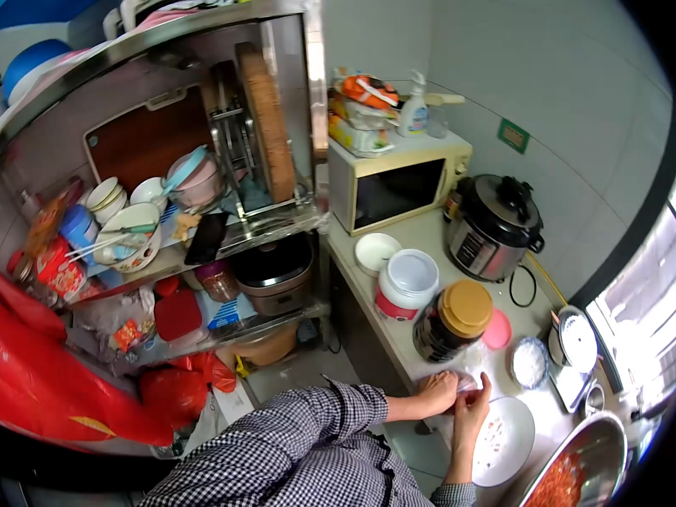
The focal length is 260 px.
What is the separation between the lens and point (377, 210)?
1011 millimetres

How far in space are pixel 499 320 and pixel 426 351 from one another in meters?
0.274

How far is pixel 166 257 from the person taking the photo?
1.729 feet

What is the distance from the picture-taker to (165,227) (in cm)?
55.0

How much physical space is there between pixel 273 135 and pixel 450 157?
561mm

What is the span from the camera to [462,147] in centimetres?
70.5

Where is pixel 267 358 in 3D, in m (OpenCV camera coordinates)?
(-0.324, 0.501, 1.136)

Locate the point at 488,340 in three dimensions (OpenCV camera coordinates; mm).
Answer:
(412, 233, 590)

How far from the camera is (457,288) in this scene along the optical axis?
48.0cm

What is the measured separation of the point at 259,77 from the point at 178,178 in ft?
1.012

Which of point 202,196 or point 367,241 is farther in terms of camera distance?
point 367,241

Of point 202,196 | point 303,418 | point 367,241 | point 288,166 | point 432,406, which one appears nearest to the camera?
point 303,418

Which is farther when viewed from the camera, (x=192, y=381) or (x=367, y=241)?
(x=192, y=381)

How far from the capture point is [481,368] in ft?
1.657

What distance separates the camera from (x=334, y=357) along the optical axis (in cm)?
131.8

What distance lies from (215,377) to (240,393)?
0.191m

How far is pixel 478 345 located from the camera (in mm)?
556

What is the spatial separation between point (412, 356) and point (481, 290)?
22.9 cm

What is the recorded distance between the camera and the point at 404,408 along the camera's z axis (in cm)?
33.7

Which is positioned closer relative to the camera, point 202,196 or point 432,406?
point 432,406

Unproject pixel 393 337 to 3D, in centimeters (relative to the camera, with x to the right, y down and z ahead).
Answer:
(14.3, 20.7, 61.8)

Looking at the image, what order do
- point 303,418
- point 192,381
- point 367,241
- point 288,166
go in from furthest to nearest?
point 192,381
point 367,241
point 288,166
point 303,418

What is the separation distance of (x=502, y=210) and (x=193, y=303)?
101.1 cm
